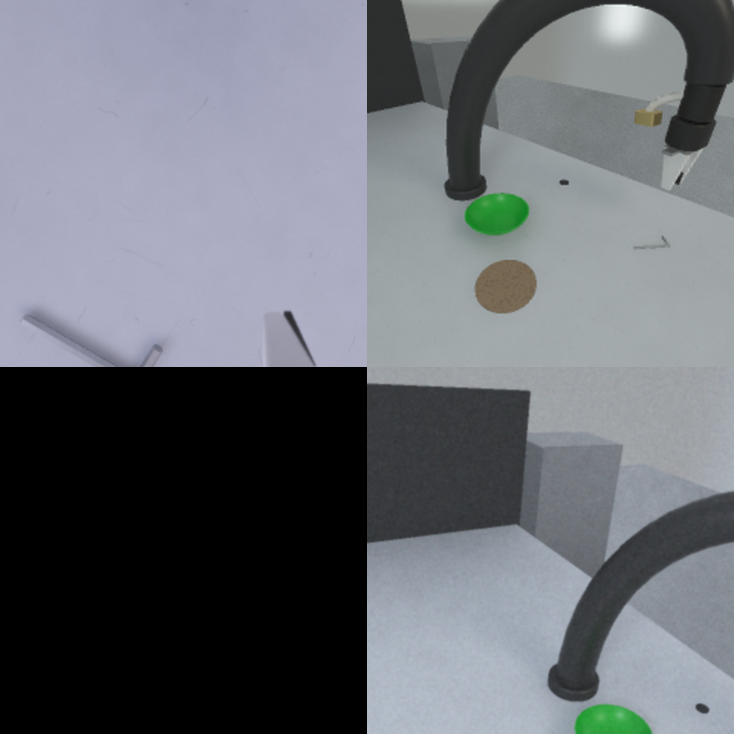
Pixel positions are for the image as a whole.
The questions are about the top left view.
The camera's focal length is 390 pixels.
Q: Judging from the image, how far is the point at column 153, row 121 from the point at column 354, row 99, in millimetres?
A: 89 mm
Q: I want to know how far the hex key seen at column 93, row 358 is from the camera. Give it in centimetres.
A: 18.6 cm
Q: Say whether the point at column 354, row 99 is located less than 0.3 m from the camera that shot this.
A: Yep
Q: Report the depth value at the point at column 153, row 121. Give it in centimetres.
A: 17.6 cm
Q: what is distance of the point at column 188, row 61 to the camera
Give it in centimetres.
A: 17.2 cm
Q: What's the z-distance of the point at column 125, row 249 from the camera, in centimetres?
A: 18.3 cm
